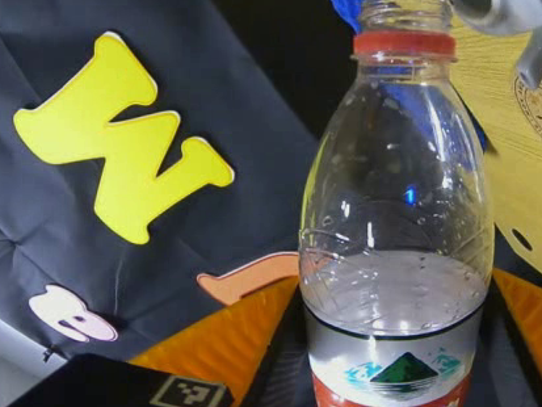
**Estimate depth: point (198, 43). Reply in plain English.**
It's 596 mm away.

**Can you see whether point (135, 53) or point (101, 243) is farther from the camera? Reply in plain English.**
It's point (101, 243).

**Which of point (143, 365) and point (202, 163) is at the front, depth-wise? Reply in plain English.**
Point (143, 365), it seems.

**What distance is point (532, 369) from the camera at? Reply in plain English.**
It's 82 mm away.

**1200 mm: is point (312, 0) farther than that from the camera? Yes or no?**
No

